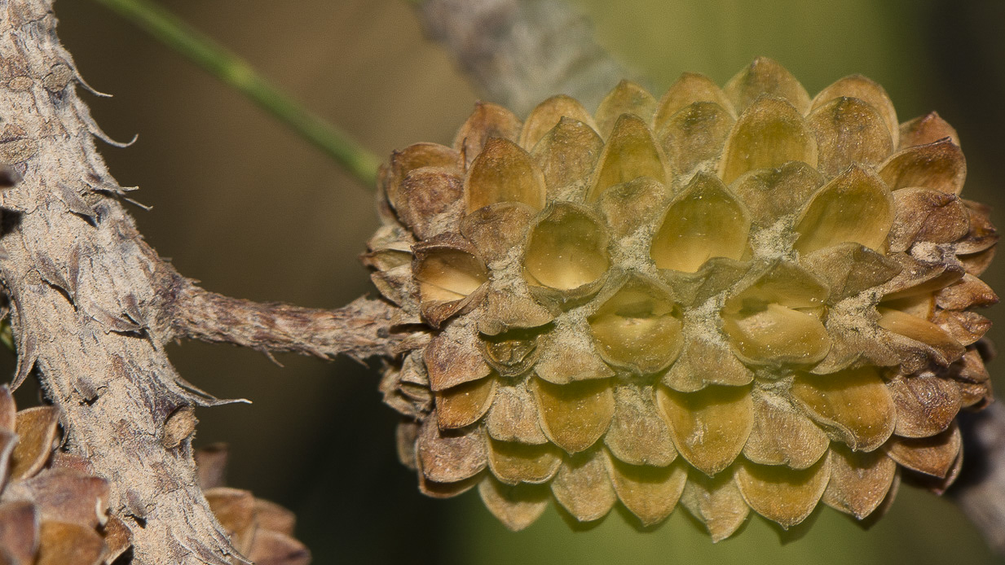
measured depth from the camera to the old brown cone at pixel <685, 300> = 0.043 metres
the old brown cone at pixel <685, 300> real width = 0.016 metres
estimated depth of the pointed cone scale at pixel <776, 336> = 0.043 metres
